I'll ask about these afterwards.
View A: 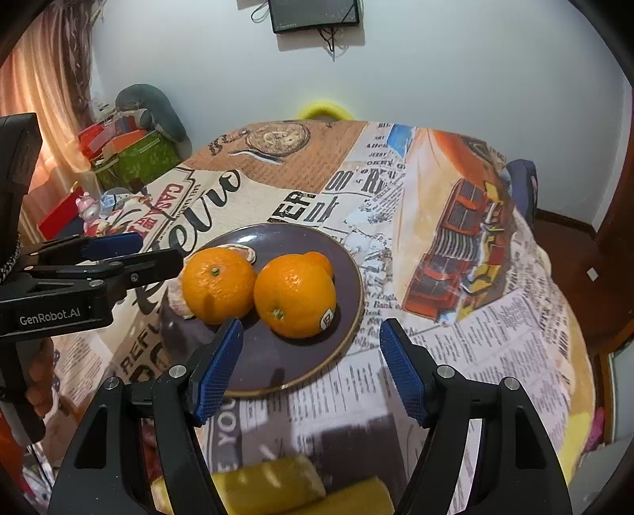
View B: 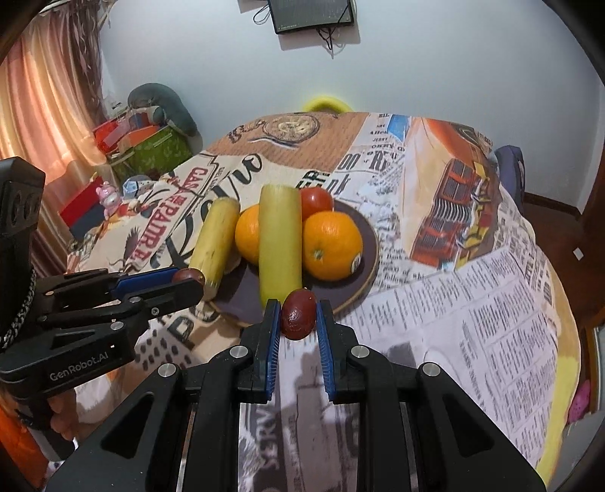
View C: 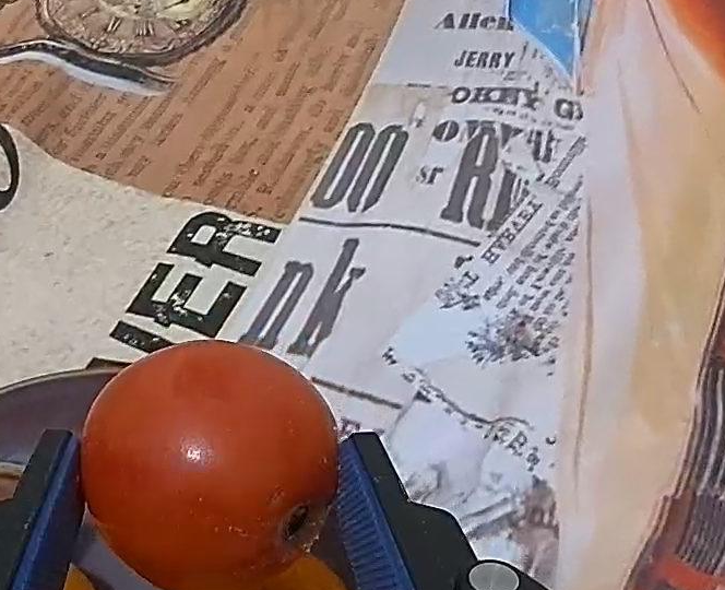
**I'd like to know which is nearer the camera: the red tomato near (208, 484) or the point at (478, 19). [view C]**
The red tomato near (208, 484)

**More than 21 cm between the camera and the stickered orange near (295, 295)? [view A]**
No

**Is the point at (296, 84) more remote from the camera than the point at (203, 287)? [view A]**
Yes

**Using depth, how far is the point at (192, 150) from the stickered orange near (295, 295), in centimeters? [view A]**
Approx. 160.7 cm

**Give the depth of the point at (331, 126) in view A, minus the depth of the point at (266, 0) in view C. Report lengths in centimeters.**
11.0 cm

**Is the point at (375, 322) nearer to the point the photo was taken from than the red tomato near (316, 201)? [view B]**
Yes

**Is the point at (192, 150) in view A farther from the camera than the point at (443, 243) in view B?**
Yes

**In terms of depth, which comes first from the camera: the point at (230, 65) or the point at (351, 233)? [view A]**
The point at (351, 233)

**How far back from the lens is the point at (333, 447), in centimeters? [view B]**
Approx. 12.2 cm

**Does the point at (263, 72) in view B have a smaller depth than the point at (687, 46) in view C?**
No

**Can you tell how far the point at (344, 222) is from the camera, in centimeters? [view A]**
Approx. 29.0 cm

